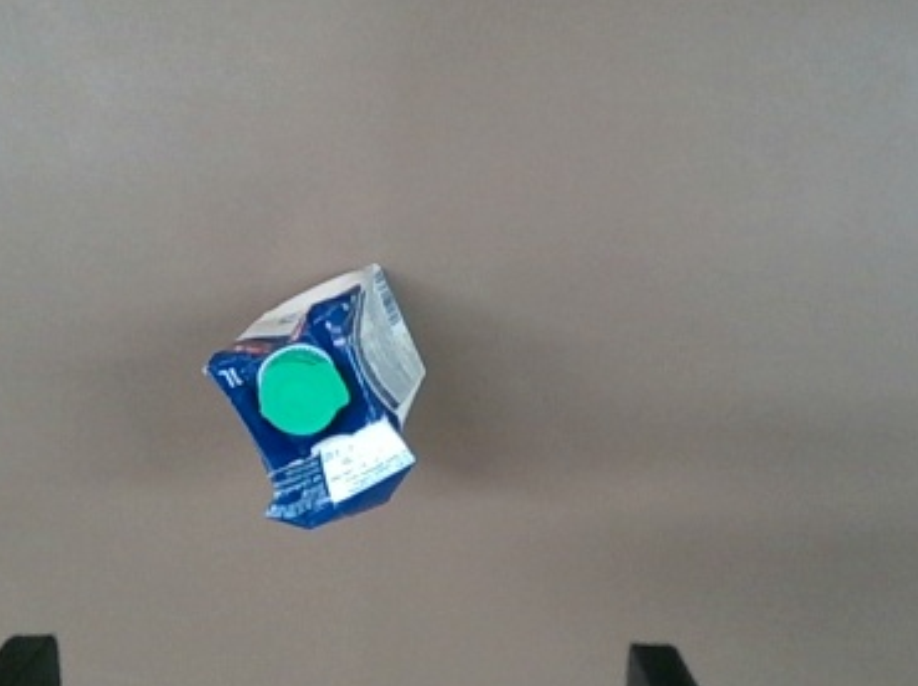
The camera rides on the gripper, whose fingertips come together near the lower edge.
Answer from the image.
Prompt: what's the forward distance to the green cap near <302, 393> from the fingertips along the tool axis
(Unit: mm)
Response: 228 mm

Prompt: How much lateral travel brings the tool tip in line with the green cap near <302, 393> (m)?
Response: left: 0.033 m

